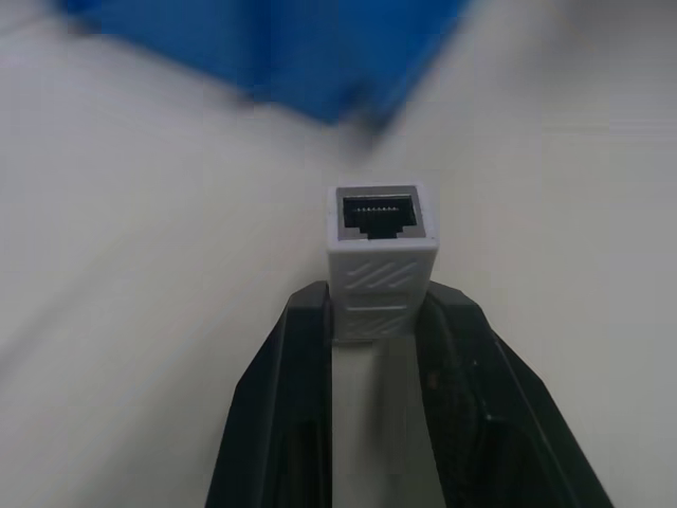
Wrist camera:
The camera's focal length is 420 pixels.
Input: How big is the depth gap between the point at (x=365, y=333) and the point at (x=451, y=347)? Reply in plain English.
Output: Seen from the camera, the point at (x=365, y=333) lies further off than the point at (x=451, y=347) by about 26 millimeters.
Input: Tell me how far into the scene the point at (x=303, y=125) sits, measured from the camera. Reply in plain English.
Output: The depth of the point at (x=303, y=125) is 147 millimeters.
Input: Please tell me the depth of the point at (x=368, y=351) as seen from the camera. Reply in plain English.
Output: The camera depth at the point at (x=368, y=351) is 100 millimeters.
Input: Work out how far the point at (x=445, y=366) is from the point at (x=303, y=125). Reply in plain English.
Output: A string stretched from the point at (x=445, y=366) to the point at (x=303, y=125) would measure 105 millimeters.
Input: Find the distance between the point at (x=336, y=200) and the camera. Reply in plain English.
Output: The distance from the camera to the point at (x=336, y=200) is 82 millimeters.
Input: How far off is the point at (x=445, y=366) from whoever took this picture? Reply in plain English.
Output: From the viewpoint of this photo, the point at (x=445, y=366) is 70 millimeters away.
